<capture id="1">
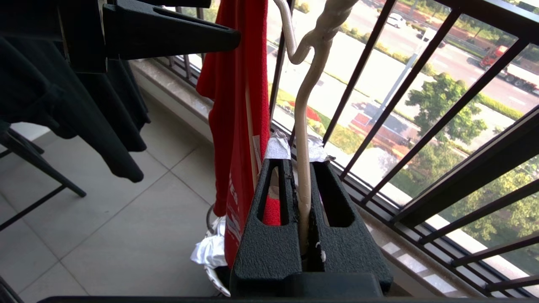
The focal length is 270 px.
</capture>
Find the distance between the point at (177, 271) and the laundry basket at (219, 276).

28.9cm.

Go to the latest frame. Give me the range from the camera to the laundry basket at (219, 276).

87.2cm.

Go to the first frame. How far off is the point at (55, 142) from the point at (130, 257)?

71.2cm.

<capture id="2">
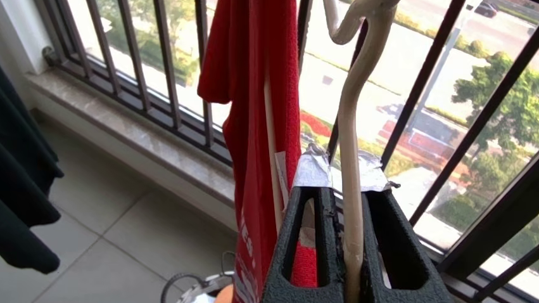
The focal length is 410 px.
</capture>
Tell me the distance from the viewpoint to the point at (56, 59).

135.6cm.

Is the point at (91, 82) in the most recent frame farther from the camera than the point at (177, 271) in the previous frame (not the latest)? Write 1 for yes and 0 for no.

1

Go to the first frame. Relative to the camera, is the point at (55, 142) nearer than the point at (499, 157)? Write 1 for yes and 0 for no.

0

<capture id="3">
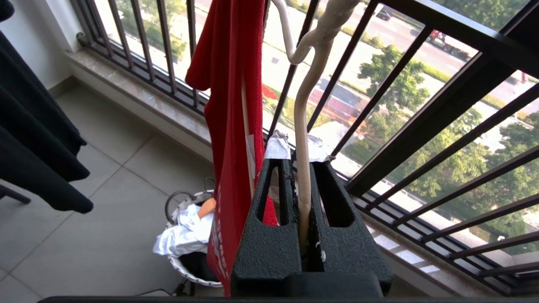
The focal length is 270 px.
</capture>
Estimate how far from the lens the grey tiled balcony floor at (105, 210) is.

114.4cm.

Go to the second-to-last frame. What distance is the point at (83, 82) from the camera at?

133.6cm.

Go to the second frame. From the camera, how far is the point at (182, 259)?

122.0cm.

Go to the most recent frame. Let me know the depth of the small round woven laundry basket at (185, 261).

90.5cm.

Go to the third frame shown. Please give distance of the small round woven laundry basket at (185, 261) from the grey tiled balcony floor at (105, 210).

48.7cm.

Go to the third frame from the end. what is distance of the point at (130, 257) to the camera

109.2cm.

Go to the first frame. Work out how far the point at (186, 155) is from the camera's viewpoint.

130.5cm.

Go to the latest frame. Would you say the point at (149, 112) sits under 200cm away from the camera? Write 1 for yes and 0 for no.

1

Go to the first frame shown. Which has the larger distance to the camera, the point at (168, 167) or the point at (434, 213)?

The point at (168, 167).

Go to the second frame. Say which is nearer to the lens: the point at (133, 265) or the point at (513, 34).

The point at (513, 34).

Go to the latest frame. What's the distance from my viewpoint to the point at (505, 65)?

50.8cm.

